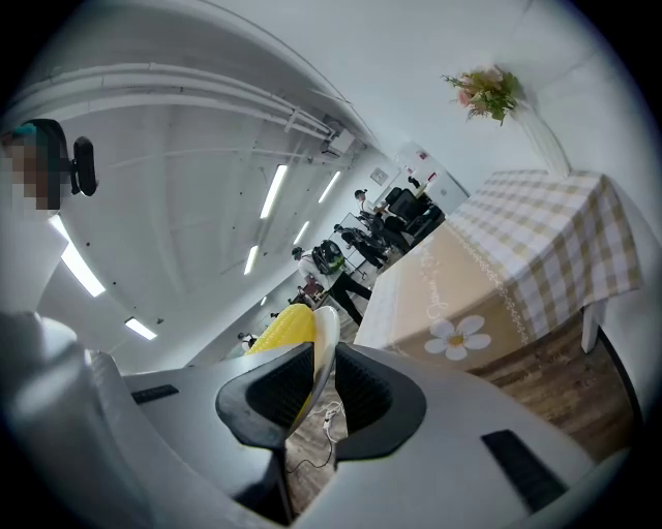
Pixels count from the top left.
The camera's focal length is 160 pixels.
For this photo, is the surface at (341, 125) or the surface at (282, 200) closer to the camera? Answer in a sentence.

That's the surface at (341, 125).

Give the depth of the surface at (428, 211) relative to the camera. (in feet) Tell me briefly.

About 6.9 ft from the camera.

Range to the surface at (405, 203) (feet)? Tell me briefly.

Maybe 8.0 ft.

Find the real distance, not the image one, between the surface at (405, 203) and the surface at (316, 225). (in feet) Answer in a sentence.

I get 11.8 ft.

